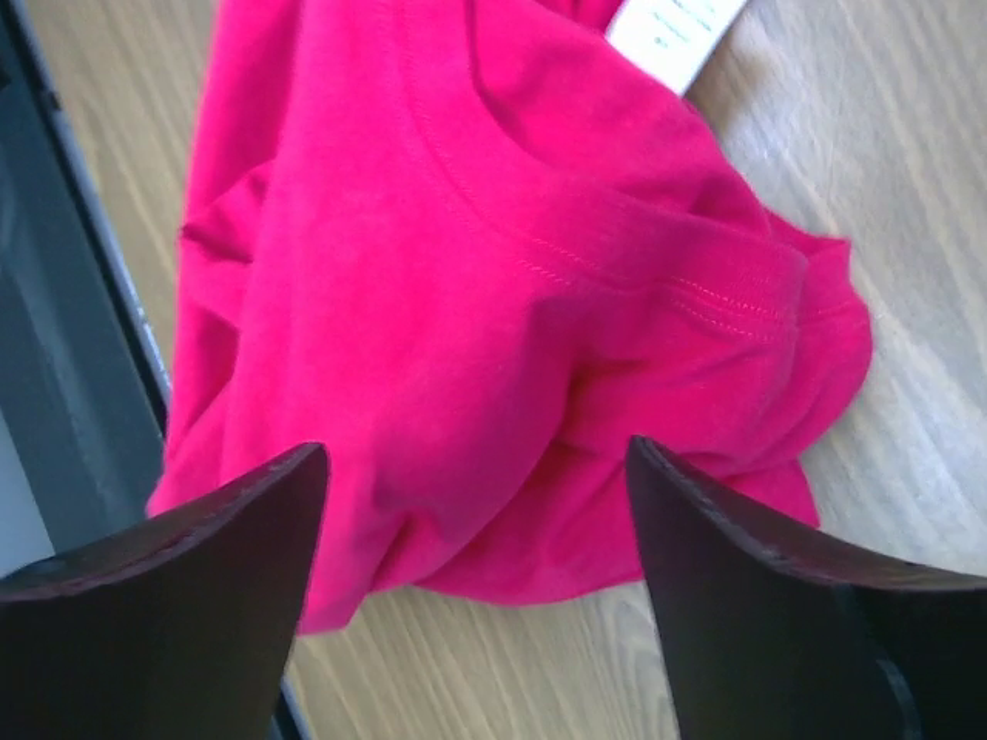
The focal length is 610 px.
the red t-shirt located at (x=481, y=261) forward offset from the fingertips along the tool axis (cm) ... 3.9
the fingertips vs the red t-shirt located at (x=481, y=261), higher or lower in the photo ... lower
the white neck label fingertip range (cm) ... 11.8
